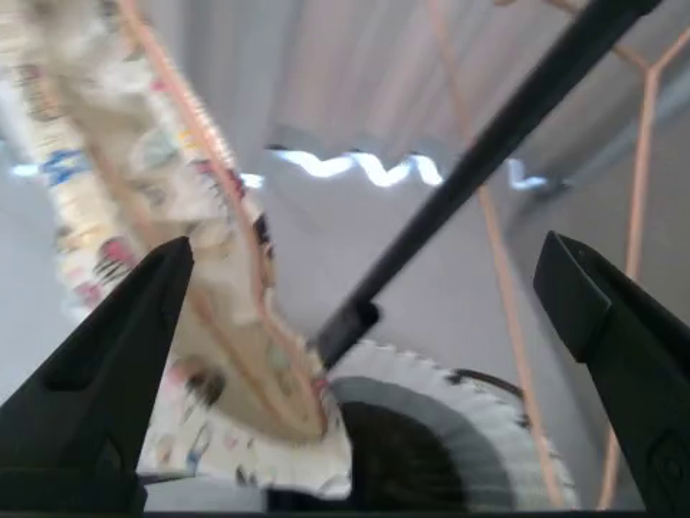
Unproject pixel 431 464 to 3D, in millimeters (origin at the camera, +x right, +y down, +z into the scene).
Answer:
(188, 448, 1023)

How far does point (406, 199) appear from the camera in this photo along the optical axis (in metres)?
1.46

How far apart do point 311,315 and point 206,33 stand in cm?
69.1

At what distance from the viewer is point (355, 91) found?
118.0 cm

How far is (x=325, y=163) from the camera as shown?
55.47 inches

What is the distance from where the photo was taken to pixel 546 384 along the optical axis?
136.4 cm

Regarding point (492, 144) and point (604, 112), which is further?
point (604, 112)

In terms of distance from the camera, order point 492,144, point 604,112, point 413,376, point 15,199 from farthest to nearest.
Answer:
1. point 604,112
2. point 15,199
3. point 413,376
4. point 492,144

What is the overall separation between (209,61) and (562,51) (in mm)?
897

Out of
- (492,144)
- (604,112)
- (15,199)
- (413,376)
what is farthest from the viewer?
(604,112)

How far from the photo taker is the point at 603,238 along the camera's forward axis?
49.85 inches

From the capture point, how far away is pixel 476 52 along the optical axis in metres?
1.14

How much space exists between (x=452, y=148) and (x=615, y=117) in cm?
49.0

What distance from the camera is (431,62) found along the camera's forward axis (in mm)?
1143

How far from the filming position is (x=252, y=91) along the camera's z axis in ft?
3.44

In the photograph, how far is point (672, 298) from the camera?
112.0cm

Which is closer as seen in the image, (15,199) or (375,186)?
(15,199)

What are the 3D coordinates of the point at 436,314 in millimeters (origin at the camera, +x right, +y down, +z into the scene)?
(259, 158, 1351)

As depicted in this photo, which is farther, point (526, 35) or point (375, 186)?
point (375, 186)

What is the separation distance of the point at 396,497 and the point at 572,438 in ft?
1.96

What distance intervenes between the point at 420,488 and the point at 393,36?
3.342 feet

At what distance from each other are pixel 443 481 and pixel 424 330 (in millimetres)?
417

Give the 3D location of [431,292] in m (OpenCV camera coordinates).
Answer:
(0.250, 0.098, 1.373)
